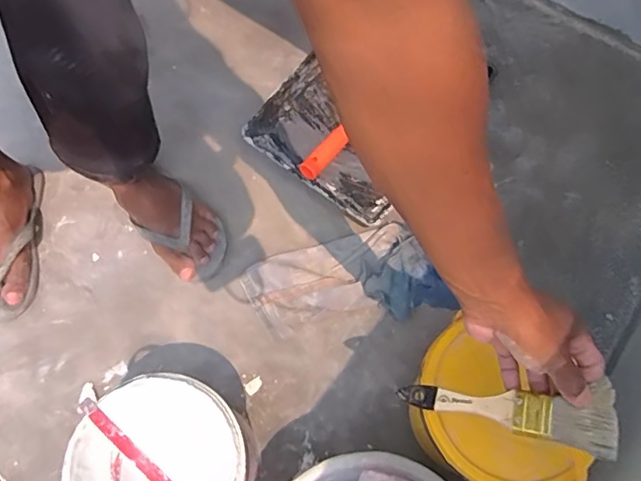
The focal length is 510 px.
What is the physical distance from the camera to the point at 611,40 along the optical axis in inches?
37.55

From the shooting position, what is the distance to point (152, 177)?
0.775 meters

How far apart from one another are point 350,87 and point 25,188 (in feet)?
2.252

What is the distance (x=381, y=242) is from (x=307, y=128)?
23.8 cm

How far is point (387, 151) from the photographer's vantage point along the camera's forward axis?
292mm

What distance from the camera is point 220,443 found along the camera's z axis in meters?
0.524

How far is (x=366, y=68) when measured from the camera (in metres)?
0.262

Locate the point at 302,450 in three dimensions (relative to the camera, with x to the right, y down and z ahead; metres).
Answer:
(-0.024, 0.280, 0.686)

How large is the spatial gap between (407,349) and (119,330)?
16.34 inches

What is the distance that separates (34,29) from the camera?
513 mm

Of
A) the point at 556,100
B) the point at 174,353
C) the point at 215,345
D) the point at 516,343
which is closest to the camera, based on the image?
the point at 516,343

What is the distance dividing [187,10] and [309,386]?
0.747 m

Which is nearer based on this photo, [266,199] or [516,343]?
[516,343]

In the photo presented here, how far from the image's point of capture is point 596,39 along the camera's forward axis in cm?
95.4

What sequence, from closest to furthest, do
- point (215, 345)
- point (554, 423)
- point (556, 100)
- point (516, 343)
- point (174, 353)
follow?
1. point (516, 343)
2. point (554, 423)
3. point (215, 345)
4. point (174, 353)
5. point (556, 100)

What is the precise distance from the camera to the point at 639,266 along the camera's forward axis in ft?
2.595

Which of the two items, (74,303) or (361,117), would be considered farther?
(74,303)

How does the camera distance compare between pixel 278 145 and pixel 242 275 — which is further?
pixel 278 145

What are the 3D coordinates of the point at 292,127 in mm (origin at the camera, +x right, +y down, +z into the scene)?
(-47, -189, 858)

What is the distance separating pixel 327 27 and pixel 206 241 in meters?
0.557

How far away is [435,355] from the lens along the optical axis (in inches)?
22.27

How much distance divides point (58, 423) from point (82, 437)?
0.613 ft

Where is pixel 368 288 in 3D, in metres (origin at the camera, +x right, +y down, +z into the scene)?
(0.069, 0.069, 0.742)
